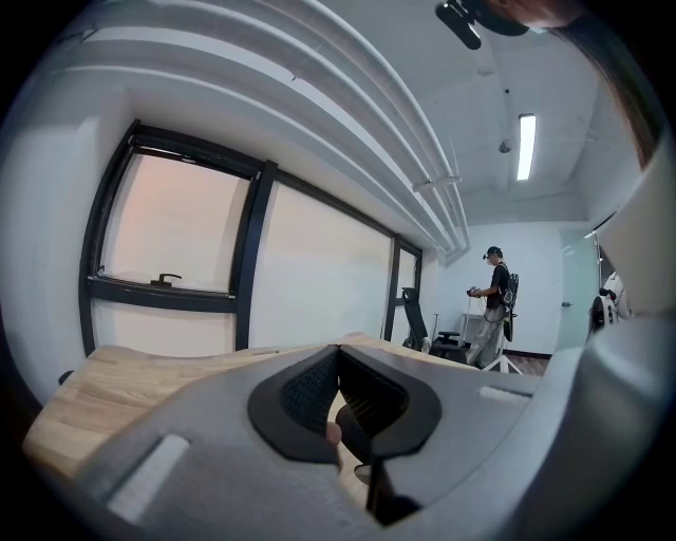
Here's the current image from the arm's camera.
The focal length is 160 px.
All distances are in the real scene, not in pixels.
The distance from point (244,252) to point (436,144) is 1376 millimetres.
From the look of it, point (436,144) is 790 millimetres from the camera.
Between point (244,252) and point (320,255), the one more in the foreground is point (244,252).
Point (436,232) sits 2307 millimetres from the camera.
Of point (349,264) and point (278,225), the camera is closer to point (278,225).
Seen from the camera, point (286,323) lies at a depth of 1090 millimetres.
